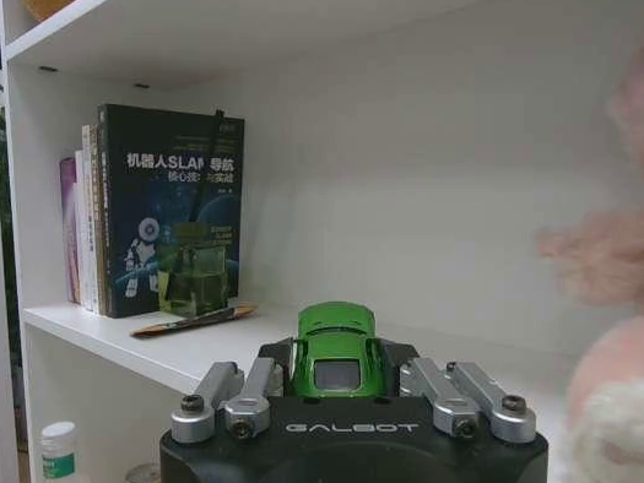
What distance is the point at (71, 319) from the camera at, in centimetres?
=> Estimated at 58.1 cm.
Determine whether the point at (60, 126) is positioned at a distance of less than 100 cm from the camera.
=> yes
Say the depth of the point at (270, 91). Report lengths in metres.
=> It's roughly 0.642 m from the lens.
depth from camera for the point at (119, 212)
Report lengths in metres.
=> Around 0.579 m.
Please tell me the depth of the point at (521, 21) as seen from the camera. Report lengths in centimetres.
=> Somewhere near 42.9 cm.
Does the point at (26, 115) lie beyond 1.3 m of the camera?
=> no
